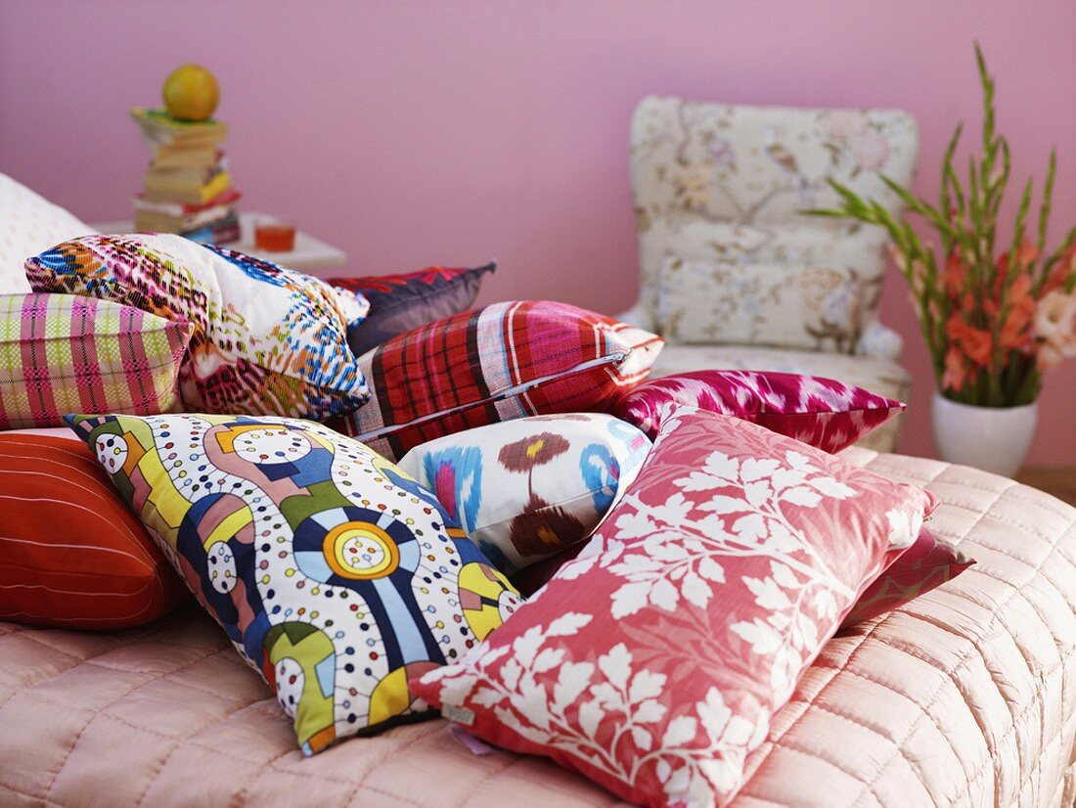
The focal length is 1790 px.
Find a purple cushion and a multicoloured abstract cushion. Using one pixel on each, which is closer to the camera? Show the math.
Purple cushion: pixel (409, 301), depth ≈ 253.4 cm
Multicoloured abstract cushion: pixel (308, 560), depth ≈ 192.5 cm
Compare the depths: 192.5 < 253.4
Closer to the camera: multicoloured abstract cushion
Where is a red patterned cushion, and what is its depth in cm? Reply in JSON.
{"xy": [874, 599], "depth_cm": 205.8}
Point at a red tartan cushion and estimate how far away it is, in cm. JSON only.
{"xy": [494, 372], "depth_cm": 226.6}
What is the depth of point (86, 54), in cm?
384.7
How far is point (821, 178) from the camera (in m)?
3.90
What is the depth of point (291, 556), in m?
1.93
